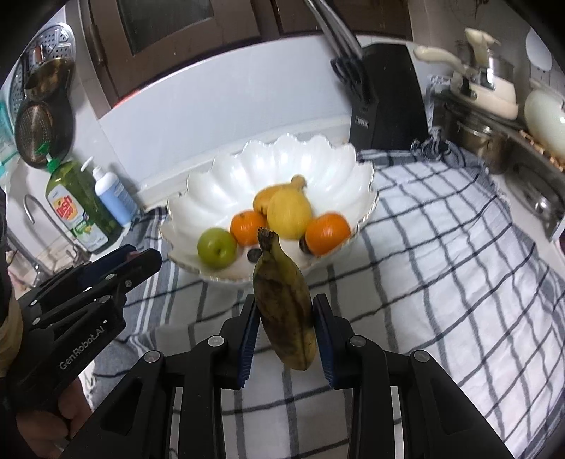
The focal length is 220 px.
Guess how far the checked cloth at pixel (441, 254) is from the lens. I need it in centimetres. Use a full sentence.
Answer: The distance between the lens and the checked cloth at pixel (441, 254) is 22.0 centimetres.
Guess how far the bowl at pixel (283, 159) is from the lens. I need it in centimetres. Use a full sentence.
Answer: The distance between the lens and the bowl at pixel (283, 159) is 35.0 centimetres.
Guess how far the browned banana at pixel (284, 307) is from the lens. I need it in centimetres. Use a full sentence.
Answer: The distance between the lens and the browned banana at pixel (284, 307) is 9.8 centimetres.
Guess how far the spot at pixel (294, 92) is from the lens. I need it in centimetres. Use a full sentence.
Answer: The distance between the lens and the spot at pixel (294, 92) is 35.7 centimetres.
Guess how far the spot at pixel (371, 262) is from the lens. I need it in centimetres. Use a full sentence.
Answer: The distance between the lens and the spot at pixel (371, 262) is 23.9 centimetres.
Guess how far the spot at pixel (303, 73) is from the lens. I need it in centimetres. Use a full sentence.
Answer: The distance between the lens and the spot at pixel (303, 73) is 32.9 centimetres.
